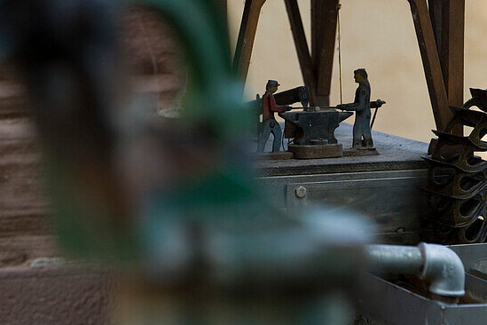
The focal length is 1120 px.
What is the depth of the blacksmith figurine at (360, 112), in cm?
410.2
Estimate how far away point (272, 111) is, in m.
4.066
